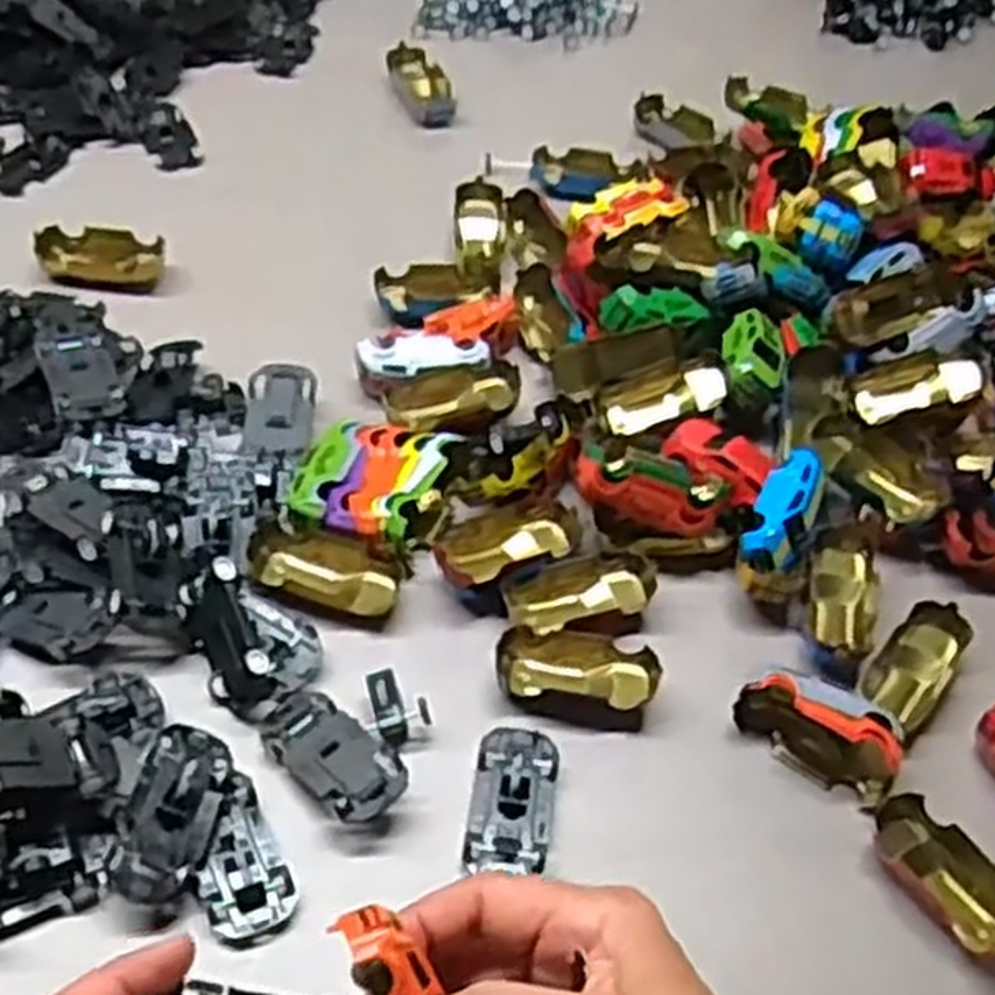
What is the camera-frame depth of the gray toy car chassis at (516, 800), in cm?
44.6
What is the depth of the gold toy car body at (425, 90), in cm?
73.8
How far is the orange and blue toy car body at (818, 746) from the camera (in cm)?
46.3
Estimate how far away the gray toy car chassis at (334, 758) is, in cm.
44.6
